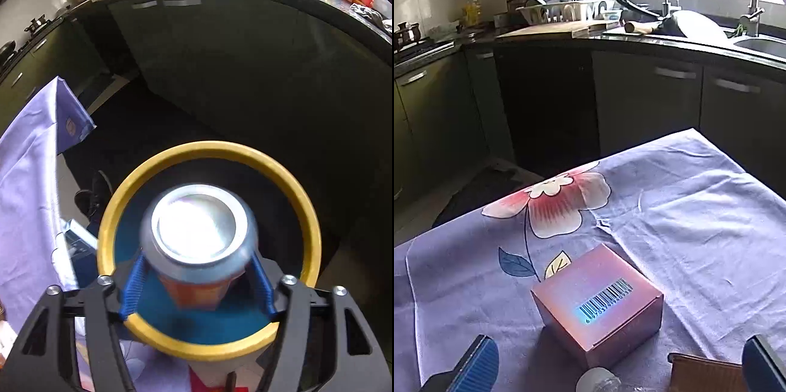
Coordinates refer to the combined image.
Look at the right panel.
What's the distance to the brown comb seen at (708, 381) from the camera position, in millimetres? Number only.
182
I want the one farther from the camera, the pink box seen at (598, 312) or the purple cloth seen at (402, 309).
purple cloth
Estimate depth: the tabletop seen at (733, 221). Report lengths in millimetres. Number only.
379
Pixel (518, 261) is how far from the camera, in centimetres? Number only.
36.3
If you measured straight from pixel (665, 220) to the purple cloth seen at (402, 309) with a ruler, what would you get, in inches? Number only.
12.6
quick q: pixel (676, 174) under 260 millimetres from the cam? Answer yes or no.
No.
